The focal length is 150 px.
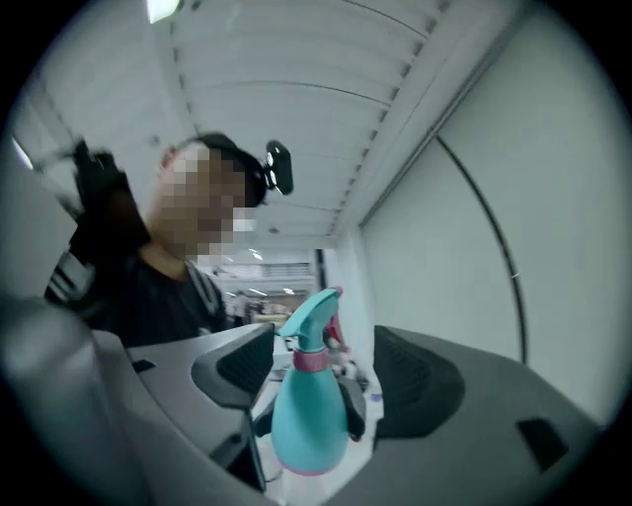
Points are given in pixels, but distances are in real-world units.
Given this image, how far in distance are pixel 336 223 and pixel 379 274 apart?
1.43 metres

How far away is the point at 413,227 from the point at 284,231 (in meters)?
2.60

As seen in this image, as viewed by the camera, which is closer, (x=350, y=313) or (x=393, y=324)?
(x=393, y=324)

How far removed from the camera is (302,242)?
3593 mm

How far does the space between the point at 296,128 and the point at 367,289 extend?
2315 mm

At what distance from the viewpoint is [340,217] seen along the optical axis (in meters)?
2.74

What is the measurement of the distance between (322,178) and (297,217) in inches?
41.61

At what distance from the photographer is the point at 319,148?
4.938 feet

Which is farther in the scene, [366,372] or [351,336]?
[351,336]

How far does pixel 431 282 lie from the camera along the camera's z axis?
1151mm

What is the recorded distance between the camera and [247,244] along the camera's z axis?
3.46 metres

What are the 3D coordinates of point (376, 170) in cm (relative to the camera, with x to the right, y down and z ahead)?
(64.6, -92.4, 148.1)

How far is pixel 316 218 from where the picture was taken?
2917mm

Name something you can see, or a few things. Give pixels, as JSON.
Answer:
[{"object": "bottle", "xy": [310, 420]}]

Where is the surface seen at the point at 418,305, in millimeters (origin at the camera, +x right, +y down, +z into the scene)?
(1008, 537, 1305)

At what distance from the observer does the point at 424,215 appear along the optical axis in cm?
120.2

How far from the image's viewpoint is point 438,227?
1.05 meters
